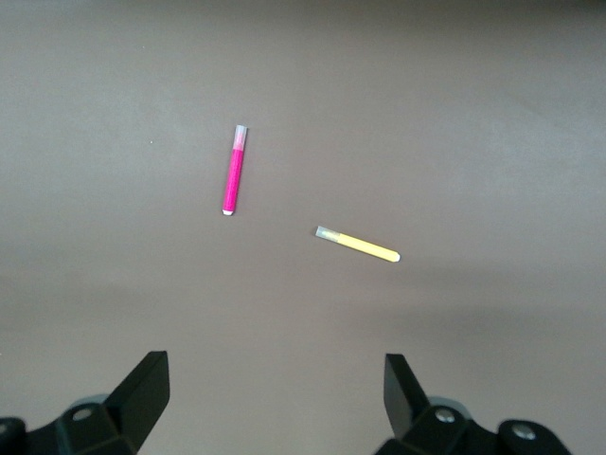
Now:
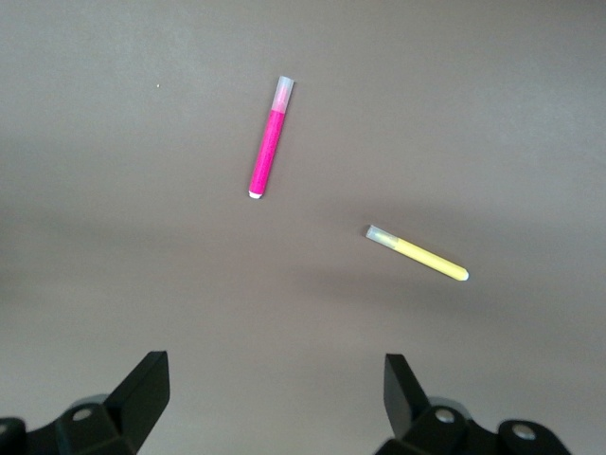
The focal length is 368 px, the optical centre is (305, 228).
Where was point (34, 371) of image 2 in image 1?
[64, 377]
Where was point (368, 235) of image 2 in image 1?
[317, 234]
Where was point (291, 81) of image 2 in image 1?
[245, 127]
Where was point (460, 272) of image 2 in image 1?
[393, 255]
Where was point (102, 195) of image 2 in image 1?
[114, 226]
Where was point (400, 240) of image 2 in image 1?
[341, 234]
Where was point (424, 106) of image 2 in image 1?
[343, 134]
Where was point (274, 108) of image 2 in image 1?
[234, 148]
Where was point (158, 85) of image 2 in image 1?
[151, 142]
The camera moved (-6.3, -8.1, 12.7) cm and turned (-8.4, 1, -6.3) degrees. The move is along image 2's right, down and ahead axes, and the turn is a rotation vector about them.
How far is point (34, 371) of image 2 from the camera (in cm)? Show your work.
Same point in image 1: (64, 377)
Lens distortion: small
With the camera's turn undone = (64, 377) rotated by (8.4, -1, 6.3) degrees = (53, 292)
Parallax in y = 292 - 371 = -79 px
Pixels from centre = 292 - 228 = 64 px
Depth = (focal length × move down - pixels from centre × move ahead) / parallax = (368 × (-8.1) - 64 × 12.7) / (-79) = (-2980.8 - 812.8) / (-79) = -3793.6 / (-79) = 48.0 cm
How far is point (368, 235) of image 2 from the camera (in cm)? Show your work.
Same point in image 1: (317, 234)
Lens distortion: small
With the camera's turn undone = (317, 234) rotated by (8.4, -1, 6.3) degrees = (313, 181)
Parallax in x = 313 - 368 = -55 px
Pixels from centre = 313 - 305 = 8 px
Depth = (focal length × move right - pixels from centre × move ahead) / parallax = (368 × (-6.3) - 8 × 12.7) / (-55) = (-2318.4 - 101.6) / (-55) = -2420 / (-55) = 44.0 cm
